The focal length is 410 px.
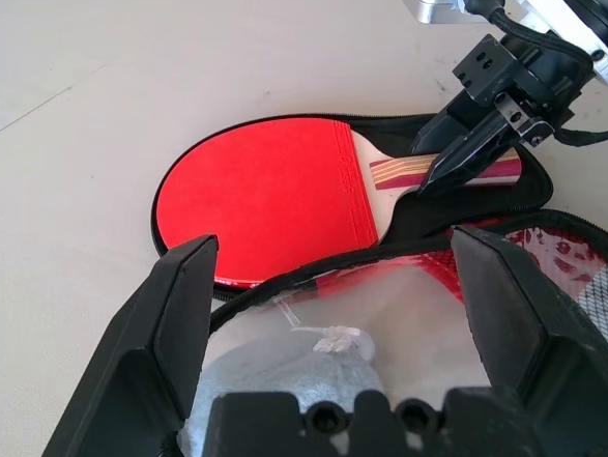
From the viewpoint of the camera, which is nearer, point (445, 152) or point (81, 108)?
point (445, 152)

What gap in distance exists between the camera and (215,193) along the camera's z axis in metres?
0.292

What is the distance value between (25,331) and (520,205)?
0.336 meters

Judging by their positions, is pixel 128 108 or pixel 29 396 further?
pixel 128 108

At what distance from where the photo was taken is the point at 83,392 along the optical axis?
0.226 ft

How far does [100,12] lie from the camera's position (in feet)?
1.852

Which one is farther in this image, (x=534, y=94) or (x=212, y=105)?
(x=212, y=105)

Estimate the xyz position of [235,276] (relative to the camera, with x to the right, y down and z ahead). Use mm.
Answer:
(-42, 29, 251)

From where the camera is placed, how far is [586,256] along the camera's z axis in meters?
0.255

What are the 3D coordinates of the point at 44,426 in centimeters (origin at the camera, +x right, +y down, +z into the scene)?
(-14.0, 10.7, 21.8)

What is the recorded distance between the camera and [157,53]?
48.4 centimetres

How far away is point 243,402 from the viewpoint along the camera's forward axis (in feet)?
0.214

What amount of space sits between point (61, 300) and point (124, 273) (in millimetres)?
43

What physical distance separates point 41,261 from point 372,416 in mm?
303

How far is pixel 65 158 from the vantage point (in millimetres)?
365

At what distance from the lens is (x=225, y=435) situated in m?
0.060

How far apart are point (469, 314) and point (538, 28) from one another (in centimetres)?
18.8
